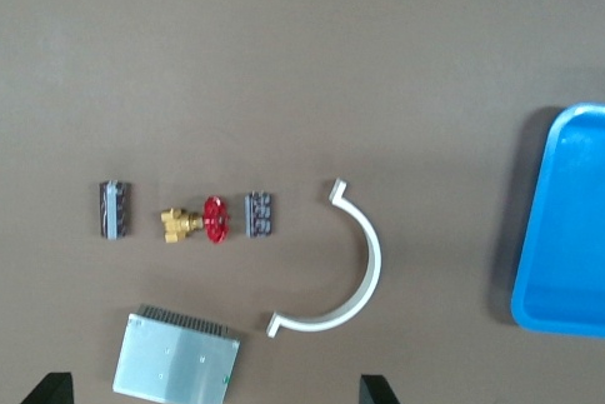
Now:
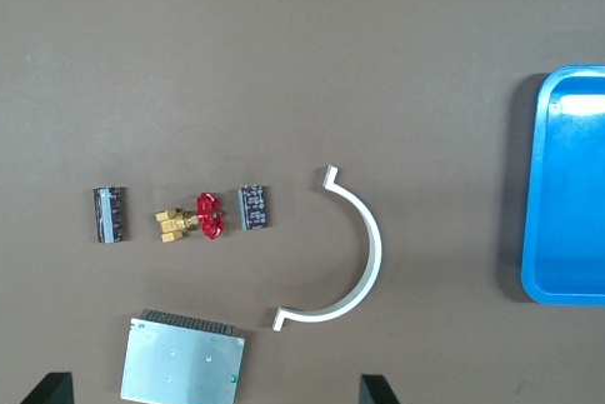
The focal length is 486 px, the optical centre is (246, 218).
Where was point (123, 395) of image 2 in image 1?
[116, 388]
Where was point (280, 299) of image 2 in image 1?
[276, 304]
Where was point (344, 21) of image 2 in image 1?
[367, 35]
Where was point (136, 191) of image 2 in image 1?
[142, 188]
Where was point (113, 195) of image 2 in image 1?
[119, 192]
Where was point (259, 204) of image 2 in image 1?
[265, 213]
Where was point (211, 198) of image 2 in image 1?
[218, 202]
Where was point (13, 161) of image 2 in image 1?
[18, 147]
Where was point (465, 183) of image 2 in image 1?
[468, 207]
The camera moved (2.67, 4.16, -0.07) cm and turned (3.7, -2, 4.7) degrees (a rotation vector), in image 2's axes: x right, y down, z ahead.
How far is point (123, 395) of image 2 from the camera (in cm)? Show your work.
Match in image 1: (116, 388)
Lens distortion: small
With the camera's turn undone = (116, 388) rotated by (-3.7, 2, -4.7) degrees = (147, 432)
Disparity in y = 432 - 395 = 37 px
Pixels from centre = 432 - 218 = 214 px
Depth = (focal length × move down - pixels from centre × move ahead) / disparity = (486 × 4.16 - 214 × (-0.07)) / 37 = (2021.76 - (-14.98)) / 37 = 2036.74 / 37 = 55.0 cm
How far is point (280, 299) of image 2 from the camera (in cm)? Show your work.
Match in image 1: (276, 304)
Lens distortion: small
With the camera's turn undone = (276, 304) rotated by (-3.7, 2, -4.7) degrees = (302, 334)
Disparity in y = 334 - 299 = 35 px
Pixels from centre = 334 - 218 = 116 px
Depth = (focal length × move down - pixels from centre × move ahead) / disparity = (486 × 4.16 - 116 × (-0.07)) / 35 = (2021.76 - (-8.12)) / 35 = 2029.88 / 35 = 58.0 cm
